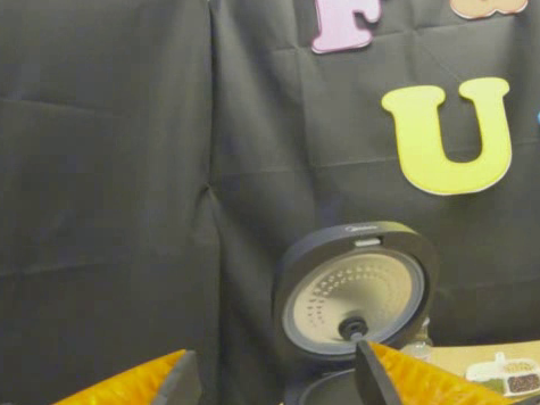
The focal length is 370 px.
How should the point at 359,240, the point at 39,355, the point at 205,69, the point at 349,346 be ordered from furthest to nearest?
1. the point at 205,69
2. the point at 39,355
3. the point at 349,346
4. the point at 359,240

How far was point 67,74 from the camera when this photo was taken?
2.423 feet

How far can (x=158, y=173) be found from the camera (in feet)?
3.170

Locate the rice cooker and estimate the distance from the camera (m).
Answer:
(342, 357), 0.514 m

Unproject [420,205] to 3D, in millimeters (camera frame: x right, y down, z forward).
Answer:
(390, 15, 891)

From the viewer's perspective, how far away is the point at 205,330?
1.010 m

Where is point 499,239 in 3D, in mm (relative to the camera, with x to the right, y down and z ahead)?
(592, 123, 805)

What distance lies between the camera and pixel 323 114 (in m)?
1.012

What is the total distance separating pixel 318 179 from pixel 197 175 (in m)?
0.370

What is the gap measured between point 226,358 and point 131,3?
132.8cm

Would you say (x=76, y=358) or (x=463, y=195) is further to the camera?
(x=463, y=195)

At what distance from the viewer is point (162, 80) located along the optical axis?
3.305 ft

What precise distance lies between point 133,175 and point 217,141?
0.337 metres

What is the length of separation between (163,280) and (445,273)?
74.3 cm

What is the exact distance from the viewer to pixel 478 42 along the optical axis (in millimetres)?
830

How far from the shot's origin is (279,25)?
110.1cm

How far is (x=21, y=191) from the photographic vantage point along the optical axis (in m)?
0.633

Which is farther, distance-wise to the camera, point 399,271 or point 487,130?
point 487,130
